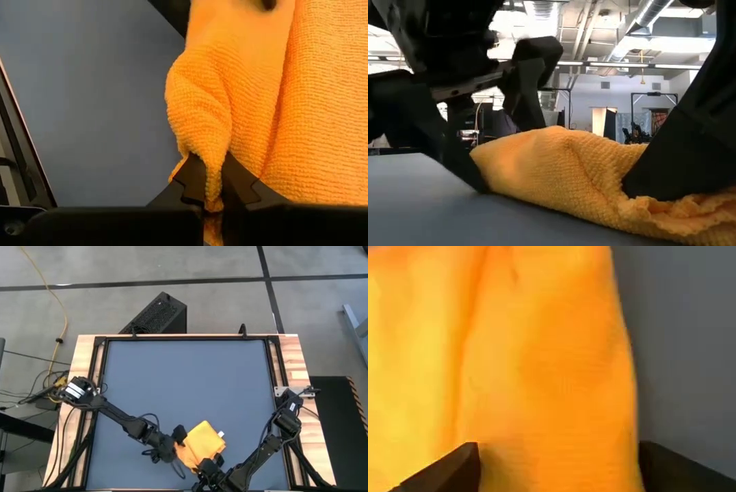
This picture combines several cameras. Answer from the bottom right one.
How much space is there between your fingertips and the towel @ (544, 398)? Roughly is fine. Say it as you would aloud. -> Two centimetres
